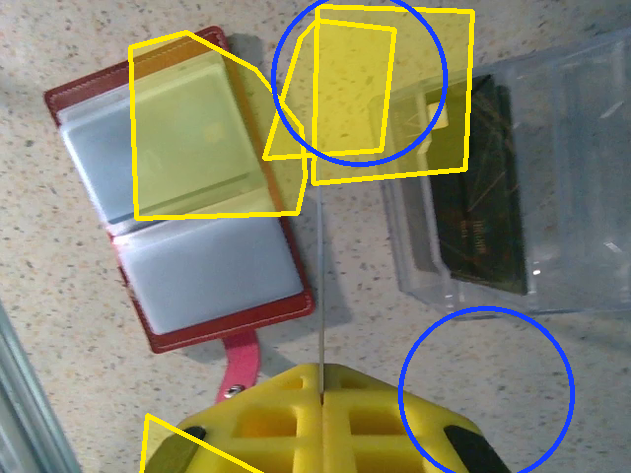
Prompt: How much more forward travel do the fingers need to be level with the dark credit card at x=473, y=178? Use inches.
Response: 3.5 inches.

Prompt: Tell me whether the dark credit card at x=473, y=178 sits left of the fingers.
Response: No

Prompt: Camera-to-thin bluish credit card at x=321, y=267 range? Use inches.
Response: Approximately 8.5 inches.

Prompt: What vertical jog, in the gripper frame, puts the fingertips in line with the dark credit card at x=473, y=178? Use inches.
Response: Go 0.9 inches up.

